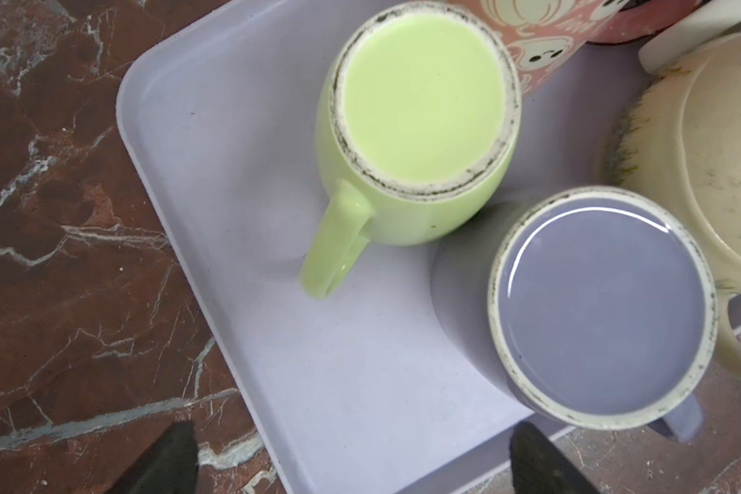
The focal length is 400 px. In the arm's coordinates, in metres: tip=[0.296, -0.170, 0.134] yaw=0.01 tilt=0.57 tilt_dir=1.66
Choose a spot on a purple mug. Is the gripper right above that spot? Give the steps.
Purple mug: pixel (601, 305)
Where the gripper would land: (365, 345)
Gap right in the image ≈ 0.080 m
Gap up in the image ≈ 0.028 m
Image right, in the arm's axes = (cos(yaw), sin(yaw)) = (cos(0.01), sin(0.01)) = (1.000, 0.010)
Image up, in the arm's axes = (-sin(yaw), cos(yaw)) = (-0.010, 1.000)
Move = gap right × image right + gap up × image up = 0.080 × (1.000, 0.010) + 0.028 × (-0.010, 1.000) = (0.080, 0.029) m
New position = tip + move = (0.296, -0.170) + (0.080, 0.029) = (0.376, -0.141) m
Distance to move = √(0.080² + 0.029²) = 0.085 m
Lined up (within 0.02 m)? 0.085 ≥ 0.02, so no
